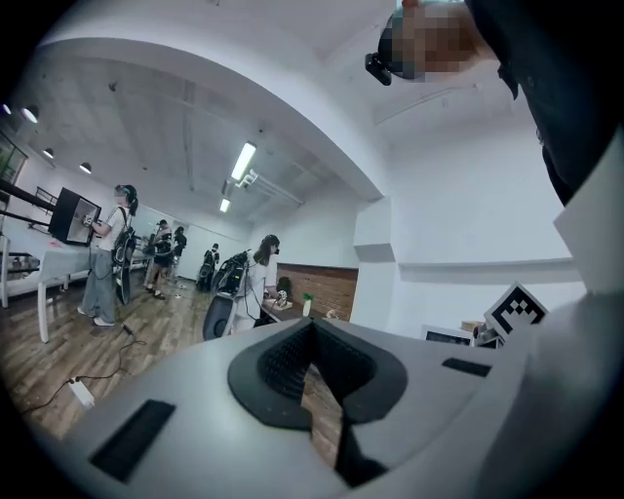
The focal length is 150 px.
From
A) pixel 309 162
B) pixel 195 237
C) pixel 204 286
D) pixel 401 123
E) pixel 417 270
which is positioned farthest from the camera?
pixel 195 237

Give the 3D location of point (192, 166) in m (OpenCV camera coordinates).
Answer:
(-3.458, -2.381, 3.316)

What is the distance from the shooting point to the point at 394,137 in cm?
157.7

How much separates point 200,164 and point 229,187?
4.279 feet

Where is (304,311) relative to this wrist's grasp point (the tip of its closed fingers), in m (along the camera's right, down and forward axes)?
(-0.070, 0.714, 1.539)

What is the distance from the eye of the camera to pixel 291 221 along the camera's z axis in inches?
134.56

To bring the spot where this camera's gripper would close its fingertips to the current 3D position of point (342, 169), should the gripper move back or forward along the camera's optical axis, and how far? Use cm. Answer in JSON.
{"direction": "forward", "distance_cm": 109.3}

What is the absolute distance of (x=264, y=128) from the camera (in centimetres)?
208.8

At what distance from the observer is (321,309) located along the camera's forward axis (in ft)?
6.666

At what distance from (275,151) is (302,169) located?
1.930ft

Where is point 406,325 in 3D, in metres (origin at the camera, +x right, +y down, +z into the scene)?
(0.881, 0.720, 1.110)

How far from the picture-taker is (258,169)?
2933 millimetres

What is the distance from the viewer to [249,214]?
561.4cm

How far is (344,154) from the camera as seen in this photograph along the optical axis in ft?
3.413

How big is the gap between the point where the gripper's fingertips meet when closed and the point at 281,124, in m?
1.234

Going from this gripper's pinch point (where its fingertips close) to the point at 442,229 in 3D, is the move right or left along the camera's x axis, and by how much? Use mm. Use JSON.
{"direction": "right", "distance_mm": 1121}

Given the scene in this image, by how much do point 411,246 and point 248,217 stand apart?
6013mm

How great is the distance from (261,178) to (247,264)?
2.088 metres

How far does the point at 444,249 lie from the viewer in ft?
3.122

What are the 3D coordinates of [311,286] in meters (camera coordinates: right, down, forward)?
(0.026, 0.651, 2.367)

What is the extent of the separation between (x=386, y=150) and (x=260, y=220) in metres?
4.850

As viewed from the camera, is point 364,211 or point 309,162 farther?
point 309,162

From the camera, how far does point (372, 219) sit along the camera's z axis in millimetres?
1433

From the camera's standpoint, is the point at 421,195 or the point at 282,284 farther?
the point at 282,284

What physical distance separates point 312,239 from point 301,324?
8.033 ft

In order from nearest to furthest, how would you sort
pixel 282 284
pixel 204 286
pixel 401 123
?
pixel 401 123, pixel 282 284, pixel 204 286
